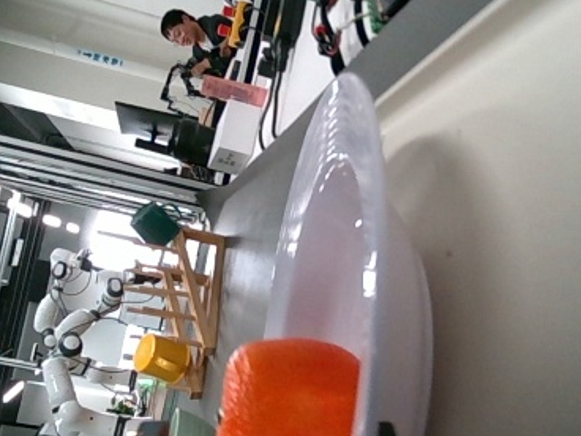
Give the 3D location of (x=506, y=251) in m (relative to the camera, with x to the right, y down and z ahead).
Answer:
(0.066, 0.010, 0.186)

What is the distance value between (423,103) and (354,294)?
0.097 meters

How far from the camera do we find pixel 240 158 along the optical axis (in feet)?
3.819

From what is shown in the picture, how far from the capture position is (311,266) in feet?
1.071

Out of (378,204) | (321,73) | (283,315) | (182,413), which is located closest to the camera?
(378,204)

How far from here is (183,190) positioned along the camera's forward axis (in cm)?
147.7

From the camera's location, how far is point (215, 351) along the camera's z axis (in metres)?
0.903

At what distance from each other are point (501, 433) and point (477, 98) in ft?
0.397

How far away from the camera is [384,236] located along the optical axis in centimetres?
16.1

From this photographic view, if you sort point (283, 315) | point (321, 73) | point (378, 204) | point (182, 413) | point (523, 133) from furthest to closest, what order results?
point (321, 73) → point (182, 413) → point (283, 315) → point (523, 133) → point (378, 204)

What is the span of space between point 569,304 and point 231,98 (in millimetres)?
1038

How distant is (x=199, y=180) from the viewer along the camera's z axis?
1532 mm

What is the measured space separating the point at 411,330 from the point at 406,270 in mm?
18

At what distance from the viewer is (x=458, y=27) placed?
27.6 centimetres

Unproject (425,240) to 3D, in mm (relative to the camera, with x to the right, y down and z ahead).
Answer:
(54, 9, 245)

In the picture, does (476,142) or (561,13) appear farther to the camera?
(476,142)

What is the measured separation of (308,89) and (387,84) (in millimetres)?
351

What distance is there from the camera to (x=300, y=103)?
2.393ft

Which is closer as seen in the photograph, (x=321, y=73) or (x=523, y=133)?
(x=523, y=133)

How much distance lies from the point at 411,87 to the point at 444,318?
115mm

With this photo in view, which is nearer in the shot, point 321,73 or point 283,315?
point 283,315

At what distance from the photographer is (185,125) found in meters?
1.310

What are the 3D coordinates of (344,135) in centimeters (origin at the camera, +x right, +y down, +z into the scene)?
(2.2, -3.3, 24.4)
